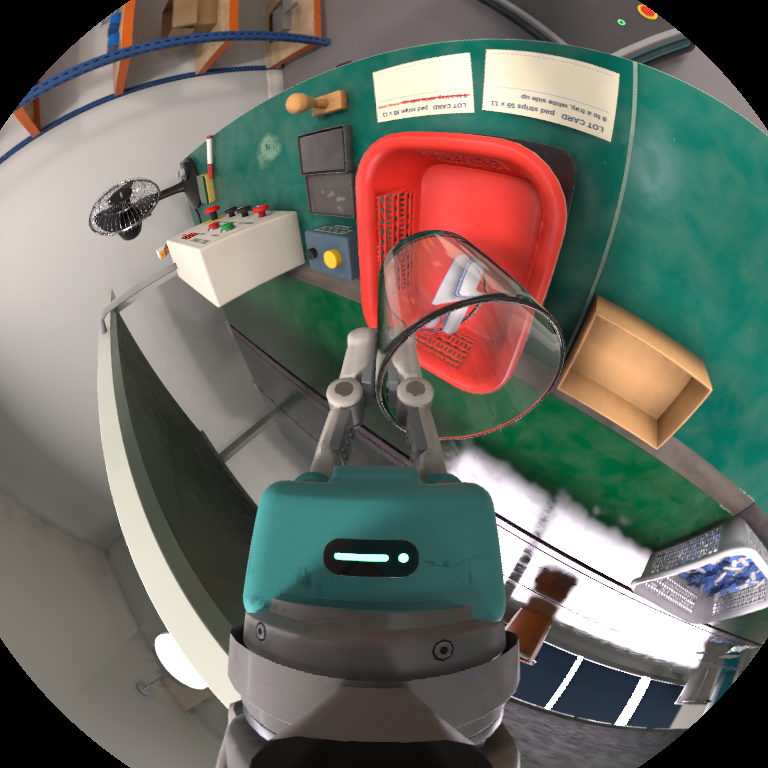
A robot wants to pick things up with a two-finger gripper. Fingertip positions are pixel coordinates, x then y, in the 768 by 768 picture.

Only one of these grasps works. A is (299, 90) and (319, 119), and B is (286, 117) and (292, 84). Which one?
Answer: A

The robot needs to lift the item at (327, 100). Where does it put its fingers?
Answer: [[306, 88], [308, 120]]

